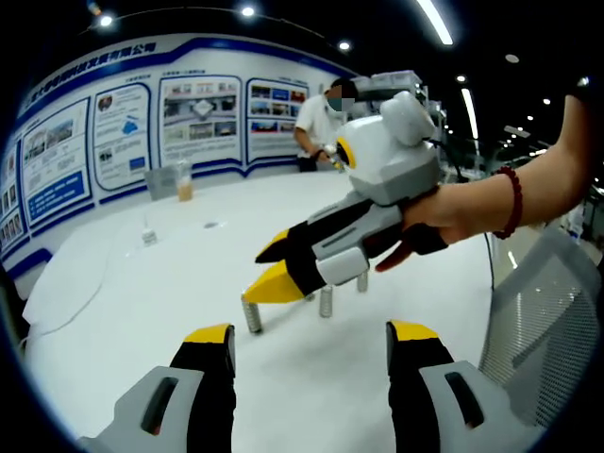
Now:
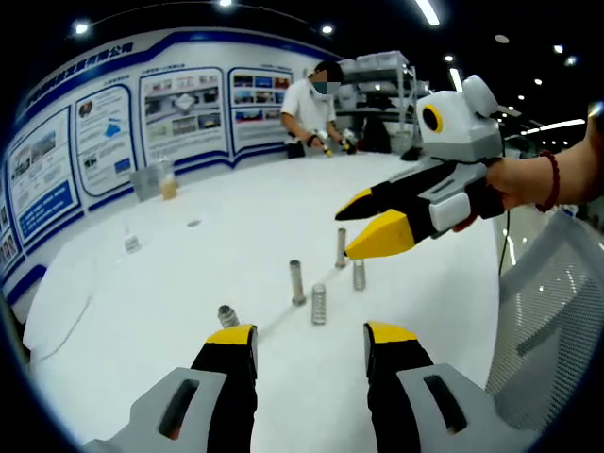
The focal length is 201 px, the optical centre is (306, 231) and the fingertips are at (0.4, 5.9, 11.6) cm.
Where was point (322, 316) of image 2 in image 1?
[329, 311]
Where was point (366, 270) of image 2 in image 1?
[369, 275]
